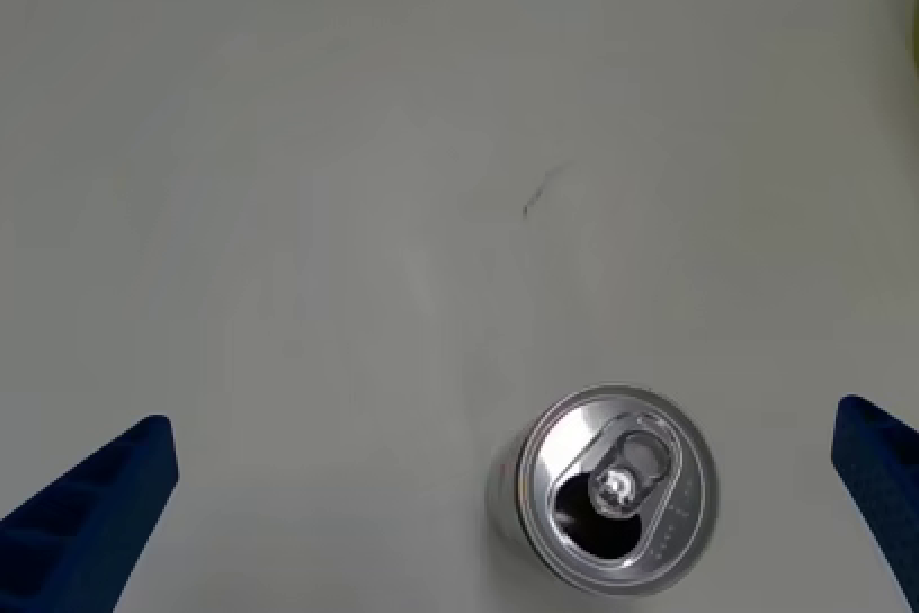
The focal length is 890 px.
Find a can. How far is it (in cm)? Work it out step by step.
Location: (598, 487)
Edges: (539, 420), (688, 569)
Size in the image = sqrt((688 - 539)**2 + (569 - 420)**2) = 211 px
Physical size ~ 5.2 cm
Depth = focal length * physical size / size in the image = 890 * 5.2 / 211 = 21.9 cm
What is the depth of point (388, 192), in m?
0.344
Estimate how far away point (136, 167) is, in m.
0.333
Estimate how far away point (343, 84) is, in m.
0.357
